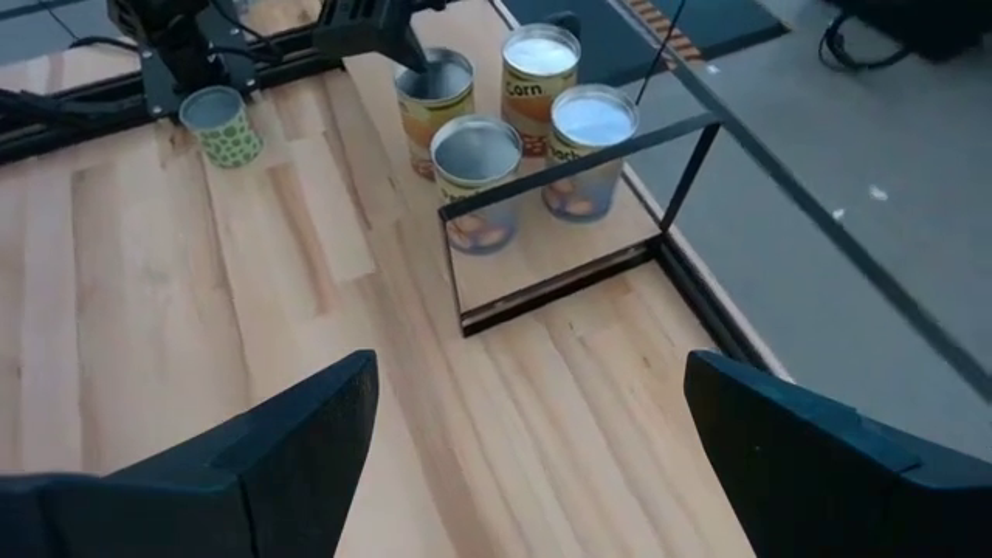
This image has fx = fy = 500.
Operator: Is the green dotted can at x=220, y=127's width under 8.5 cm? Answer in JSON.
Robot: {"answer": true}
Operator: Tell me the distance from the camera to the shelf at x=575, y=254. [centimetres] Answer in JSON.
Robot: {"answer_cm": 44.5}
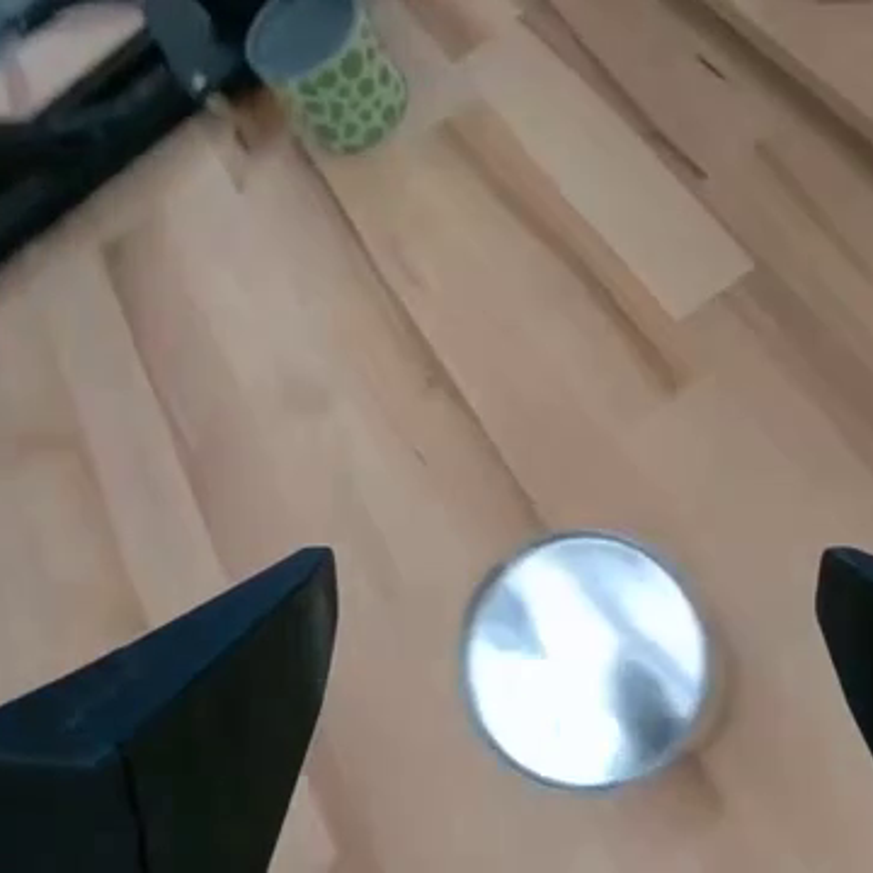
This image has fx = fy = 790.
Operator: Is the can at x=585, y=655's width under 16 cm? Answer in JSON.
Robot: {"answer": true}
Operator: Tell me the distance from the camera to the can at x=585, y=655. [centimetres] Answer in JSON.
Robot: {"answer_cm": 20.7}
